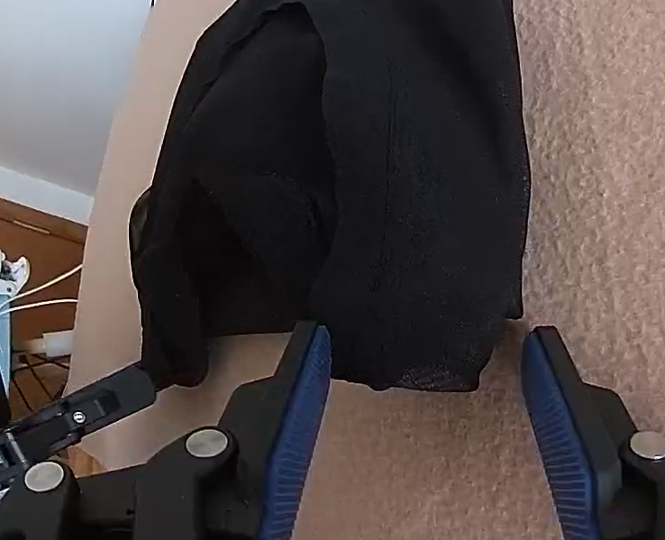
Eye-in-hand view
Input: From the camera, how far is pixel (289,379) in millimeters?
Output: 102 millimeters
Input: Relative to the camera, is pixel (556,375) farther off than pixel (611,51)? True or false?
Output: False
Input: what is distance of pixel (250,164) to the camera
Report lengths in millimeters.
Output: 177 millimeters
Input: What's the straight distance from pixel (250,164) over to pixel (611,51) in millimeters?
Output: 115 millimeters
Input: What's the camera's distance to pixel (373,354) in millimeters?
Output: 141 millimeters
